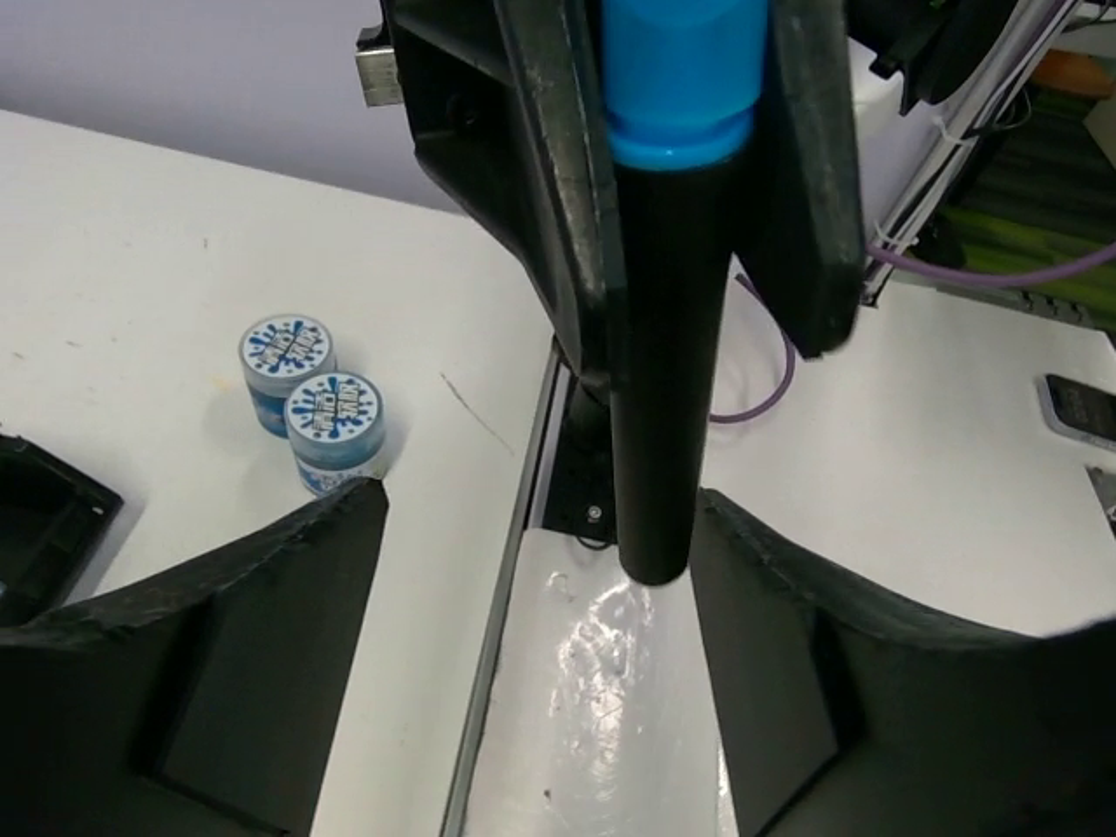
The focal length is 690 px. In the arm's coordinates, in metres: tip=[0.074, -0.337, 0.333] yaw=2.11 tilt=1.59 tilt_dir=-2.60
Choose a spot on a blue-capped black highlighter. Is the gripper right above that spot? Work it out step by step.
Blue-capped black highlighter: pixel (672, 349)
Spot straight below the gripper: (455, 807)
Offset right in the image ≈ 0.010 m
Offset up in the image ≈ -0.022 m (as if seen from straight overhead; perspective puts the point's pixel above the landing spot)
Image right, in the arm's axes = (cos(yaw), sin(yaw)) = (cos(2.11), sin(2.11)) = (-0.513, 0.858)
Image up, in the arm's axes = (-sin(yaw), cos(yaw)) = (-0.858, -0.513)
Move = offset right × image right + offset up × image up = 0.010 × (-0.513, 0.858) + (-0.022) × (-0.858, -0.513) = (0.014, 0.020) m
New position = tip + move = (0.074, -0.337) + (0.014, 0.020) = (0.088, -0.317) m
Length of the move = √(0.014² + 0.020²) = 0.024 m
Lined up (within 0.02 m)? 0.024 ≥ 0.02, so no
